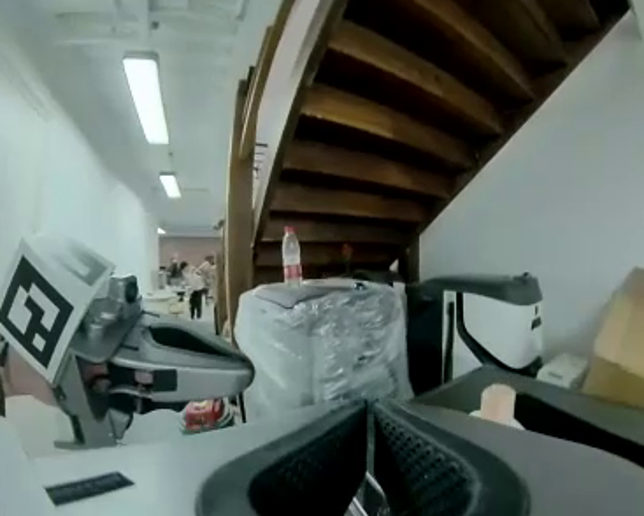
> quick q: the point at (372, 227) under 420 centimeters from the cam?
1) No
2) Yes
2
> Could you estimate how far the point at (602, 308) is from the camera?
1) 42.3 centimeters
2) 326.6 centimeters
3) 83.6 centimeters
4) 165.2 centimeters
3
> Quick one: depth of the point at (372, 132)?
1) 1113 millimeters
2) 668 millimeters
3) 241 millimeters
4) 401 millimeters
1
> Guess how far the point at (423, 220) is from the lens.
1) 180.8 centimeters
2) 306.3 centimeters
1
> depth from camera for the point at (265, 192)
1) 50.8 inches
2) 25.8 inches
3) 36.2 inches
1
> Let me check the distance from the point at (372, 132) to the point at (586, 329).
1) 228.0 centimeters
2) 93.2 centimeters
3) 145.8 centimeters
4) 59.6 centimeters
3
